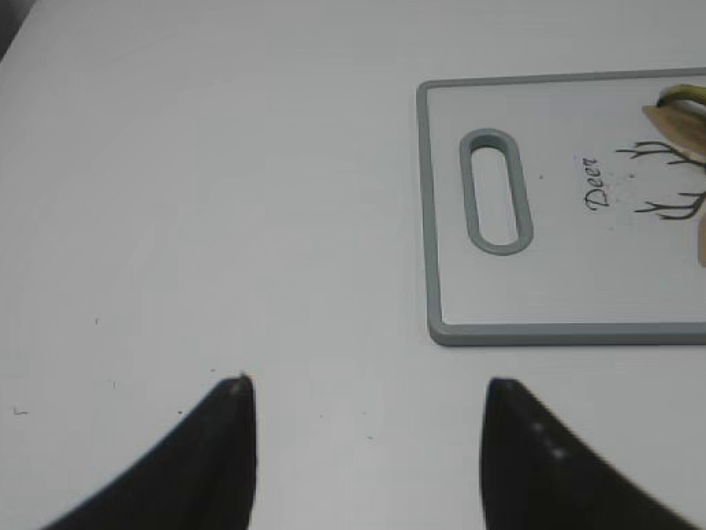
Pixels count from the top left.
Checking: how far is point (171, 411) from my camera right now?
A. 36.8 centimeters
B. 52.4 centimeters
A.
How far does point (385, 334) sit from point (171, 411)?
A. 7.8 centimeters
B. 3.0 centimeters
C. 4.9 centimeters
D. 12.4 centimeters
D.
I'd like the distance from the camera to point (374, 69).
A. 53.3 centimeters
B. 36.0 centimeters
A.
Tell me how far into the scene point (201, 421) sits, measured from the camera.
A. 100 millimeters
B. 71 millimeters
A.
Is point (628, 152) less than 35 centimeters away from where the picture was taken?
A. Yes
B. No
B.
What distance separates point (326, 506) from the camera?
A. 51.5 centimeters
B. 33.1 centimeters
B.
